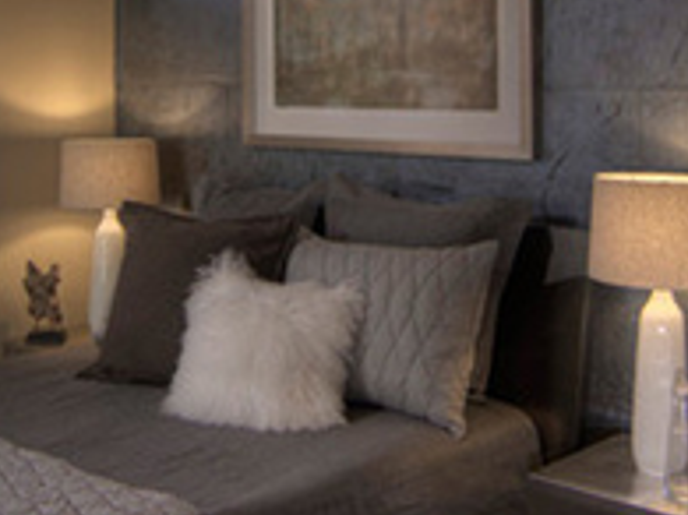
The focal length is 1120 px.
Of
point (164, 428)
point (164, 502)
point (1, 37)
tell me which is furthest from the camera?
point (1, 37)

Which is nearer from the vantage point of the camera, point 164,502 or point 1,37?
point 164,502

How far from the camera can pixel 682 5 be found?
2.83 metres

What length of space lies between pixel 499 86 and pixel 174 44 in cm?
151

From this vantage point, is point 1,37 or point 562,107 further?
point 1,37

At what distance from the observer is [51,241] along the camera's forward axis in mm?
4320

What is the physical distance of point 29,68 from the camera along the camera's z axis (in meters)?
4.19

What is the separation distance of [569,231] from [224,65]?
1574mm

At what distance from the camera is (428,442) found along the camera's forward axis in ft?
8.80

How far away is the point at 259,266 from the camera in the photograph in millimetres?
3184

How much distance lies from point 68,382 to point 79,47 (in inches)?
66.0

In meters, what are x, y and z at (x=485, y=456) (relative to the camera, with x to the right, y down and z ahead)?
(0.35, 0.48, 2.79)

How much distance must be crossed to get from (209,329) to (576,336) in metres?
0.97

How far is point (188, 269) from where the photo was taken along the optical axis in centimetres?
316

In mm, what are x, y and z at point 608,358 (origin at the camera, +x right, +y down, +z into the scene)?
(729, 269, 3098)

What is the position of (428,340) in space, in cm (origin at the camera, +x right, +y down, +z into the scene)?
(21, 20, 280)

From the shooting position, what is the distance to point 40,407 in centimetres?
293

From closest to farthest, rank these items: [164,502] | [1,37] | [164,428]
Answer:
[164,502] → [164,428] → [1,37]

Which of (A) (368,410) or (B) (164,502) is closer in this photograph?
(B) (164,502)

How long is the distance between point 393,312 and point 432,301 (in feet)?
0.34

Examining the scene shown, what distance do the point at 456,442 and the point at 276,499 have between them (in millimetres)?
575

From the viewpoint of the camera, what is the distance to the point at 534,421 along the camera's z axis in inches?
118

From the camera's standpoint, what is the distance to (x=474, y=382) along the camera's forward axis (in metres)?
2.97
